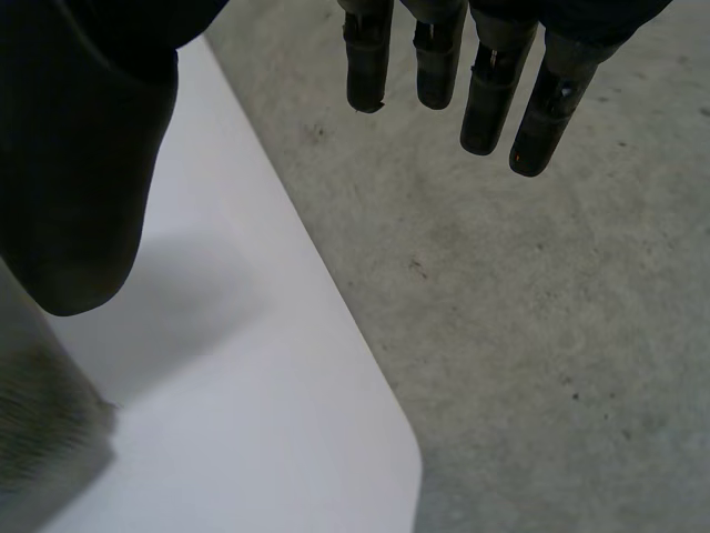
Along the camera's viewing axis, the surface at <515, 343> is 54 cm out.
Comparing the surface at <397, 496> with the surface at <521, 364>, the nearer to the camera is the surface at <397, 496>.
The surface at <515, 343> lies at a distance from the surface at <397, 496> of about 23 cm.
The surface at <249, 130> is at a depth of 56 cm.
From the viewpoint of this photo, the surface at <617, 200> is 48 cm away.
